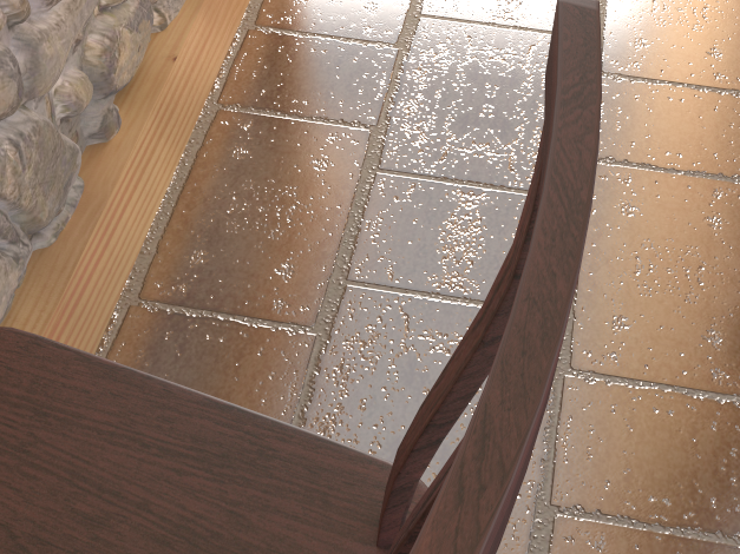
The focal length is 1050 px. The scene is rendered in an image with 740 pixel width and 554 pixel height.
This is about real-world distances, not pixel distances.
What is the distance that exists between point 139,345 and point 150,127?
0.42 meters

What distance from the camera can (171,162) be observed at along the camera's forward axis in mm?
2171

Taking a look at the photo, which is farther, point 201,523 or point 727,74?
point 727,74

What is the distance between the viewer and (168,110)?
82.8 inches

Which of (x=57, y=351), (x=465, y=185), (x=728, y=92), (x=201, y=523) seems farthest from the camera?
(x=728, y=92)

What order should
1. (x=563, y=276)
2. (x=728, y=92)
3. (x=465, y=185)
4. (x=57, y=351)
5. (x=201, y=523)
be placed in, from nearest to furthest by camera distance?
(x=563, y=276)
(x=201, y=523)
(x=57, y=351)
(x=465, y=185)
(x=728, y=92)

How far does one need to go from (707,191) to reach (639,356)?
457 mm

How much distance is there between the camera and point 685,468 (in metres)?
1.76

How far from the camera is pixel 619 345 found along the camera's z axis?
1.92 metres

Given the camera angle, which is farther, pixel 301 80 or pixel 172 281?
pixel 301 80

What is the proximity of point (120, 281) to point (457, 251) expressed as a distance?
2.12 ft

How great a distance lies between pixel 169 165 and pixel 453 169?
59 centimetres

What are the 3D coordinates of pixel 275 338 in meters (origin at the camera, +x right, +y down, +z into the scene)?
(-0.17, 0.11, 1.94)

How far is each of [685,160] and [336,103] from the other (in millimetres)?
765

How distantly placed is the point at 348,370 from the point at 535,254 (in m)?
1.54

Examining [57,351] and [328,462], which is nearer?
[328,462]

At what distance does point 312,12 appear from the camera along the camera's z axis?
2.51 meters

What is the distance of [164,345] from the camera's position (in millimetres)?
1932

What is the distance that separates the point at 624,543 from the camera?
1.68m

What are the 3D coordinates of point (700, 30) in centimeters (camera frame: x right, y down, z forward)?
(79, -59, 247)

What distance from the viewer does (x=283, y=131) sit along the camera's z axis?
227 cm

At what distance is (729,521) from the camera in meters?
1.70

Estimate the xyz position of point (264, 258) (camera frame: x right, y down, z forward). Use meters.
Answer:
(-0.20, -0.04, 2.05)
